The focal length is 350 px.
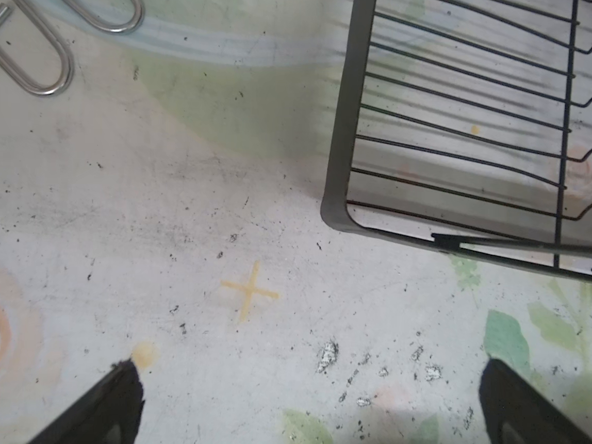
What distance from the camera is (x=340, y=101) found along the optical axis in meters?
0.212

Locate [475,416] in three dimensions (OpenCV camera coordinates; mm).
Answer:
(115, 115, 229)

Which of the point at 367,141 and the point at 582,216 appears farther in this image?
the point at 582,216

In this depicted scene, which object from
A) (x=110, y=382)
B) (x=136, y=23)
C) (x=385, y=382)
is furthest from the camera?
(x=385, y=382)

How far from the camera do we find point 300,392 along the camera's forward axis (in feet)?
0.693

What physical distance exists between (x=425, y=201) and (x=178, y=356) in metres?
0.169

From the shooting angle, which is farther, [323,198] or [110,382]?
[323,198]

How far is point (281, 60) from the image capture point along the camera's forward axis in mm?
207

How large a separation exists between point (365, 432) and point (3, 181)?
0.238m

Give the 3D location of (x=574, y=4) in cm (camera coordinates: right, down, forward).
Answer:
(20.3, -14.8, 23.0)

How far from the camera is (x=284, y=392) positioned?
21.0cm

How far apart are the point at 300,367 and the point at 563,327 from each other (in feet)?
0.607

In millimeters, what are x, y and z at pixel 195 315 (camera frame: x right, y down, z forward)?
(-55, 47, 202)

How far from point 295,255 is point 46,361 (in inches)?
5.34

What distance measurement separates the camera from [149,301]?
0.649 ft

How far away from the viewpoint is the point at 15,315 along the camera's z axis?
18.8 cm

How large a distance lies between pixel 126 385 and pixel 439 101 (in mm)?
220

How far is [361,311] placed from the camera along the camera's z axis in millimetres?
216

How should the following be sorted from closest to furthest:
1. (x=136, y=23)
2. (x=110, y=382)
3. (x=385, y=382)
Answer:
(x=110, y=382), (x=136, y=23), (x=385, y=382)

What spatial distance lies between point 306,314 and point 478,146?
0.154 meters

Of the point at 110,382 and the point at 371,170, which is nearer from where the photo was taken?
the point at 110,382

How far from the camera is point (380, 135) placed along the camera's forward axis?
0.710 ft

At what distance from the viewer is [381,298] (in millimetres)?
218
